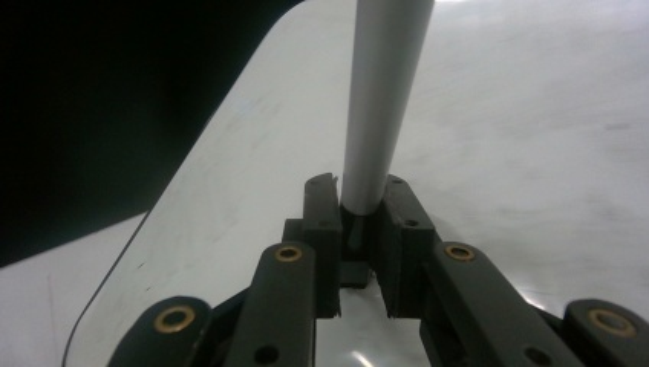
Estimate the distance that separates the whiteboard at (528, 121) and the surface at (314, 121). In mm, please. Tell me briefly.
Just about 95 mm.
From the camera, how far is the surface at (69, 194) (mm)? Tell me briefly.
328 mm or so.
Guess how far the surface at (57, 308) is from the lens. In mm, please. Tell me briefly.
294 mm, roughly.
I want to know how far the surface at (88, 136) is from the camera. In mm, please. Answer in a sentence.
It's 295 mm away.
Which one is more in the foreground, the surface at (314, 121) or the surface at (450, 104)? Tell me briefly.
Looks like the surface at (450, 104).
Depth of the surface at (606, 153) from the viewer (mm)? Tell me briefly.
90 mm, roughly.
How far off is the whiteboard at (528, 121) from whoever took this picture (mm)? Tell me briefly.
About 107 mm from the camera.
